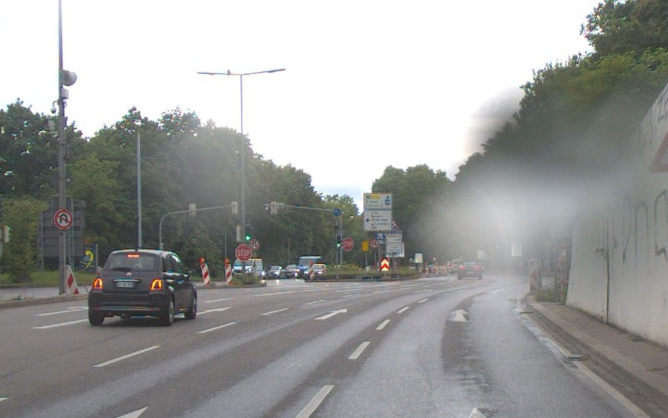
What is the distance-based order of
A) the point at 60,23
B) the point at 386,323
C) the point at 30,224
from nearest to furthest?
the point at 386,323 → the point at 60,23 → the point at 30,224

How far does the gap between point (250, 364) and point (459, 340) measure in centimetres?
506

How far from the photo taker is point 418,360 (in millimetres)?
15287

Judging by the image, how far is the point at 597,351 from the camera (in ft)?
50.6

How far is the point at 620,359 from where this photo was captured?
13.5m

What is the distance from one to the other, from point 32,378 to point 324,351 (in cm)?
478

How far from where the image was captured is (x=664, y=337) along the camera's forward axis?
599 inches

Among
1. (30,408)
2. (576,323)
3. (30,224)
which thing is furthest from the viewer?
(30,224)

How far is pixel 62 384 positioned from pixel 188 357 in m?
3.00

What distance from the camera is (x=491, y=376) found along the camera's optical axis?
42.8 ft

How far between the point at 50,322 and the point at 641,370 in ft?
46.0

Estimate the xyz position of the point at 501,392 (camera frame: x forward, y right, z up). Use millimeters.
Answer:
(11609, 1833, -1915)

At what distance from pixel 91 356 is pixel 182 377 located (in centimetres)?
300

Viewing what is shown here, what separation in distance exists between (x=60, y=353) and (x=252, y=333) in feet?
14.7

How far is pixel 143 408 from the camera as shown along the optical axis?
10593 millimetres

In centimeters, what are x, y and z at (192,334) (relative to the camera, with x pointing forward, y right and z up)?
(1958, -252, -214)

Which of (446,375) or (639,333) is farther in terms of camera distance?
(639,333)

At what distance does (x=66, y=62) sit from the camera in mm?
35887

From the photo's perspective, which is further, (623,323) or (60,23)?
(60,23)

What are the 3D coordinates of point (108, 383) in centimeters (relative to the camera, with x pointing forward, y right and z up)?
(1256, -256, -190)

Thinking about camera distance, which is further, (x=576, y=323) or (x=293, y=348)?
(x=576, y=323)

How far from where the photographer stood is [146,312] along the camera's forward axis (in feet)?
69.0

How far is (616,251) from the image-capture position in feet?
64.6
